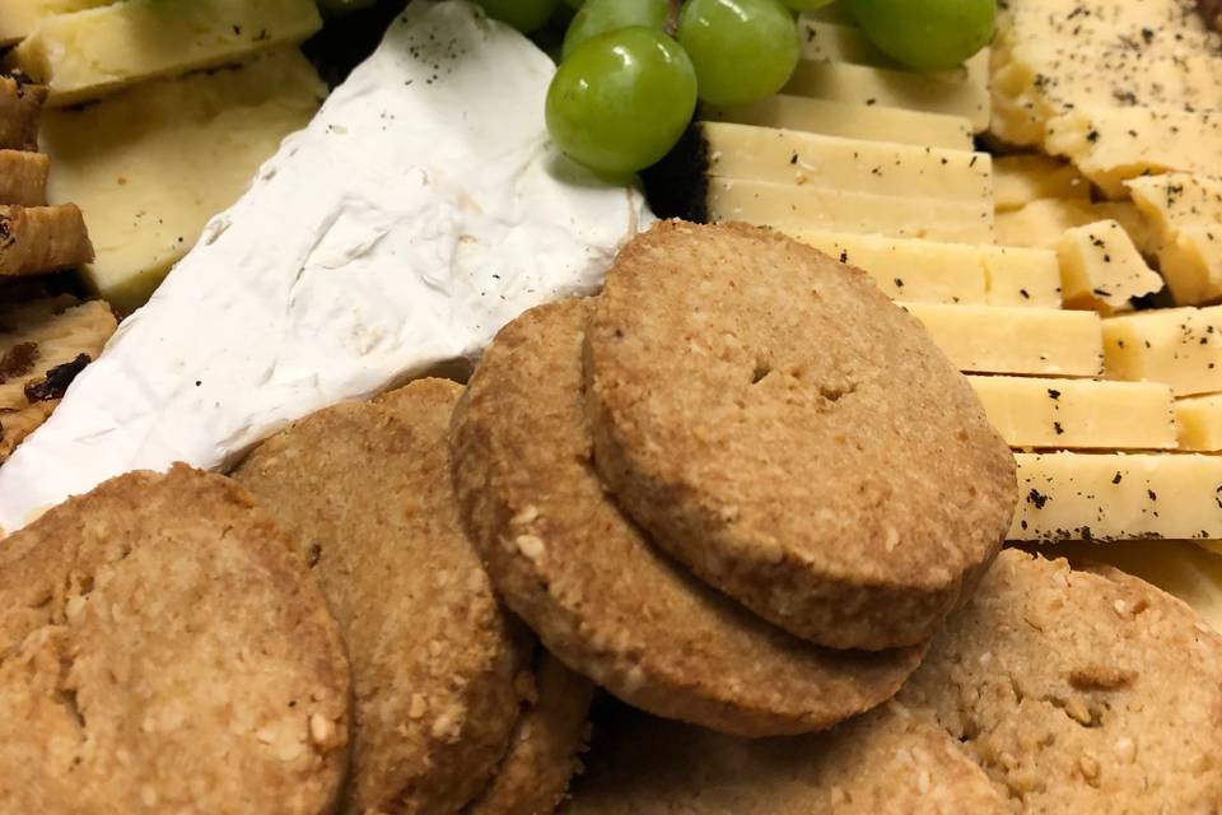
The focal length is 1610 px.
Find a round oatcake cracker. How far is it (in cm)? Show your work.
Pixel: (619, 564)
Edges: (466, 392), (791, 732)
Apparent size = √((791 − 466)² + (732 − 392)²) = 470 px
Real size ≈ 5.5 cm
Depth = focal length × real size / apparent size = 1610 × 5.5 / 470 = 18.8 cm
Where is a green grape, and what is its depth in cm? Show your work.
Pixel: (621, 99)
Edges: (561, 149), (682, 50)
Apparent size = √((682 − 561)² + (149 − 50)²) = 156 px
Real size ≈ 2.3 cm
Depth = focal length × real size / apparent size = 1610 × 2.3 / 156 = 23.7 cm
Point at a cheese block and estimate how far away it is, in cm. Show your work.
Pixel: (848, 163)
Edges: (708, 145), (990, 181)
Apparent size = √((990 − 708)² + (181 − 145)²) = 284 px
Real size ≈ 4.5 cm
Depth = focal length × real size / apparent size = 1610 × 4.5 / 284 = 25.5 cm
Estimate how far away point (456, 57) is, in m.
0.25
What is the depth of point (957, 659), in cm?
21.2
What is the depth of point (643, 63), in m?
0.24
